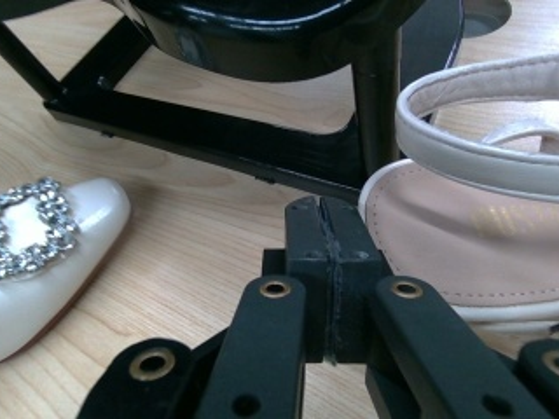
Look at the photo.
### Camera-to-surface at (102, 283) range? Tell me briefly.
Around 7.9 inches.

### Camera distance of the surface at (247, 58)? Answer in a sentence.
Its depth is about 4.3 inches.

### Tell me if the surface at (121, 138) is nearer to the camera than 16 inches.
yep

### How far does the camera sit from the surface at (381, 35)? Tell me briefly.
4.2 inches from the camera.

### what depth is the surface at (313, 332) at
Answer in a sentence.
Its depth is about 3.2 inches.

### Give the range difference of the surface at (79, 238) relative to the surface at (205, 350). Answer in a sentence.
My estimate is 4.8 inches.

